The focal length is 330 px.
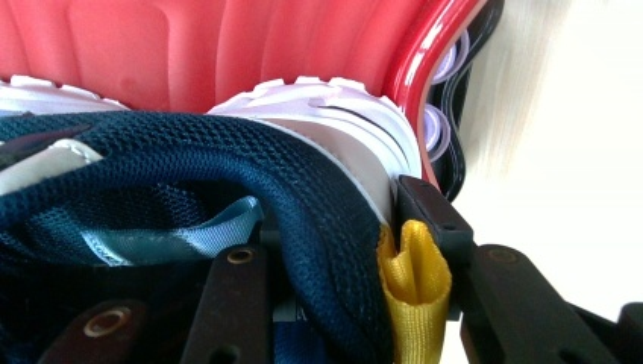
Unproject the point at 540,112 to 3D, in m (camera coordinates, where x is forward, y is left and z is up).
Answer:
(0.385, -0.257, 0.082)

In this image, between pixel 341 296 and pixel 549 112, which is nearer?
pixel 341 296

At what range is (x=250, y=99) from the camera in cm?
12.0

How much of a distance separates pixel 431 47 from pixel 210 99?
84 millimetres

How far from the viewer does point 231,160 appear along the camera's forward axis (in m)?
0.07

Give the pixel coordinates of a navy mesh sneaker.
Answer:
[228,175]

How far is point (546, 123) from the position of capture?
385 millimetres

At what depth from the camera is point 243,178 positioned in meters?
0.08

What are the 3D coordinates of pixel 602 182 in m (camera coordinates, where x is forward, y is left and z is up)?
(0.378, -0.326, -0.001)

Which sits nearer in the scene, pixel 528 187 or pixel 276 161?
pixel 276 161

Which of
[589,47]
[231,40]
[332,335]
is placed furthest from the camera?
[589,47]

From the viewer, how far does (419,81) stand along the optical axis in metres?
0.13

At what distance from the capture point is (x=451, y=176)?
346mm

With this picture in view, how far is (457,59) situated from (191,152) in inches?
11.74

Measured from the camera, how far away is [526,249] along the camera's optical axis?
1.407 feet

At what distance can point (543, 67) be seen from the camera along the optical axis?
373 millimetres

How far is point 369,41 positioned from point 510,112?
13.56 inches

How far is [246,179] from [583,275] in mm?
495
